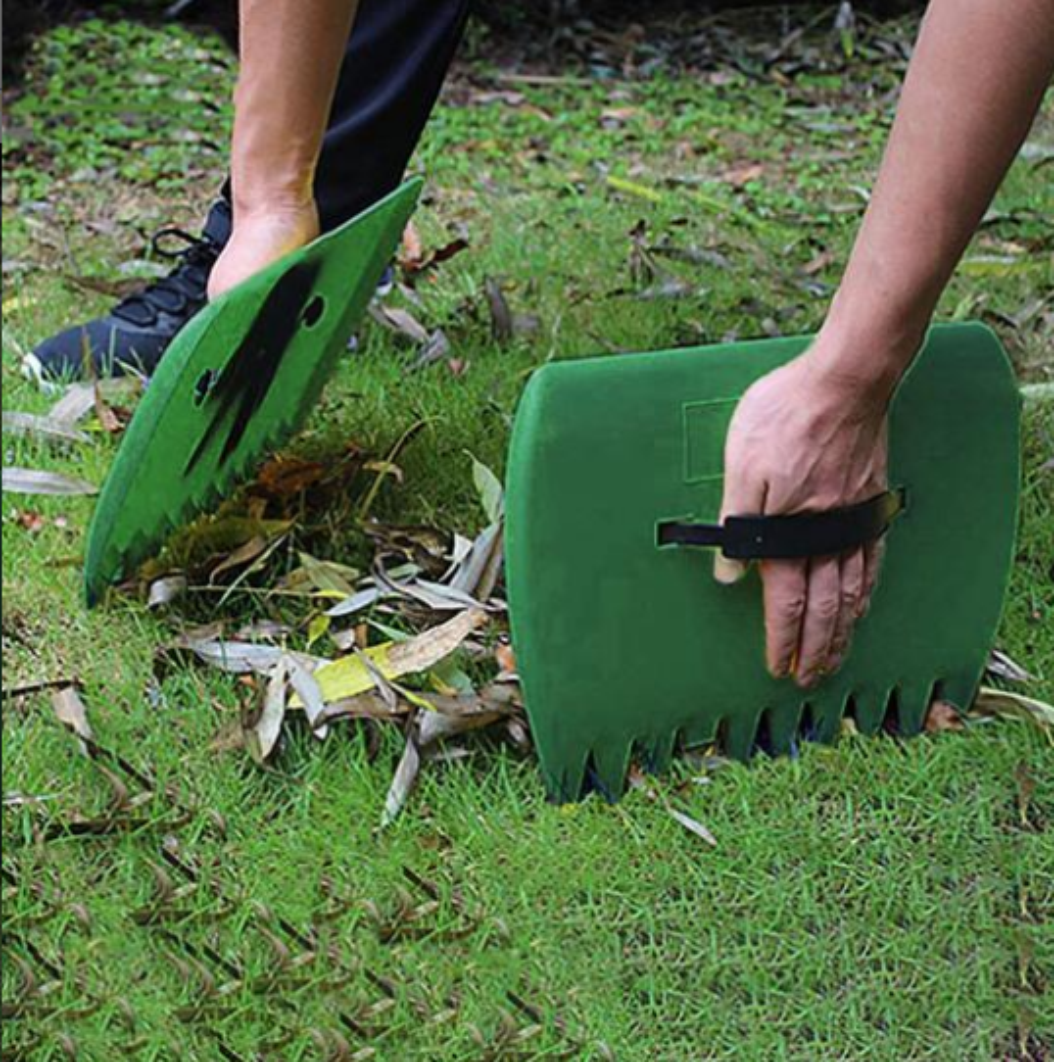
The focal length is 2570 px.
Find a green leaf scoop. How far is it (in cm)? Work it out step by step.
Location: (663, 594)
Edge pixels: (514, 610), (1015, 492)
Span in the image = sqrt((1015 - 514)**2 + (610 - 492)**2) = 515 px
Real span ~ 27.6 cm
Distance = focal length * real span / span in the image = 2570 * 27.6 / 515 = 137.7 cm
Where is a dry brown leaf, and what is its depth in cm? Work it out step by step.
Location: (433, 643)
Edge pixels: (386, 671), (484, 612)
Span in the image = sqrt((484 - 386)**2 + (671 - 612)**2) = 114 px
Real span ~ 6.6 cm
Distance = focal length * real span / span in the image = 2570 * 6.6 / 114 = 148.8 cm
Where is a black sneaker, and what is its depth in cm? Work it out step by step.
Location: (138, 314)
Edge pixels: (44, 385), (230, 234)
Span in the image = sqrt((230 - 44)**2 + (385 - 234)**2) = 240 px
Real span ~ 17.7 cm
Distance = focal length * real span / span in the image = 2570 * 17.7 / 240 = 189.5 cm
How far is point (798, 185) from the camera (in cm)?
255.1
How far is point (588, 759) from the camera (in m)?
1.385
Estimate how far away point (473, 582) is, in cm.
155.3
